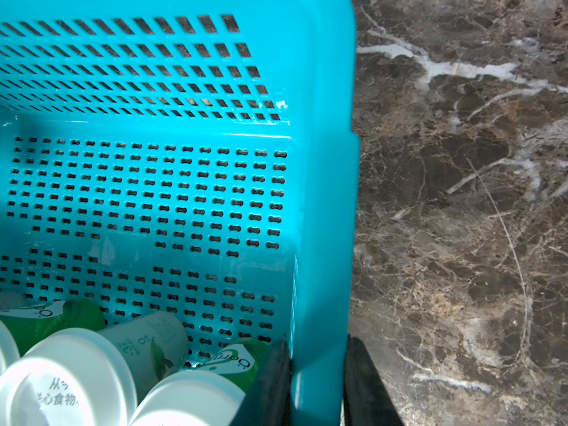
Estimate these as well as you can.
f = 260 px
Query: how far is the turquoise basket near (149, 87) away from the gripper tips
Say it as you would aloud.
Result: One hundred sixty-six millimetres
